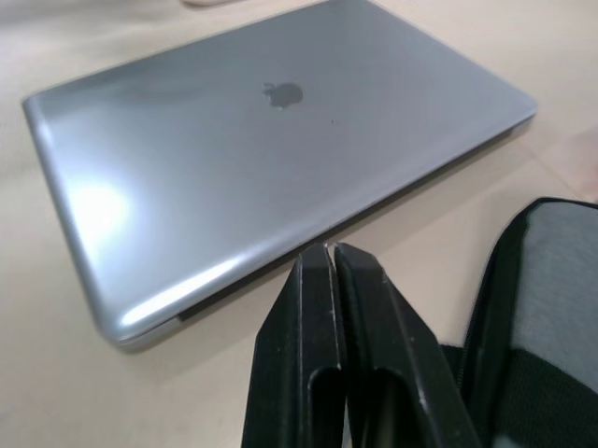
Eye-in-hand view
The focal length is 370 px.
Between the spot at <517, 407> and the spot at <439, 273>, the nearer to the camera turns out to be the spot at <517, 407>.
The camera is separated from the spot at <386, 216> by 21.9 cm.
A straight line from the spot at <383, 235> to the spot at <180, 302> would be 11.5 cm long.
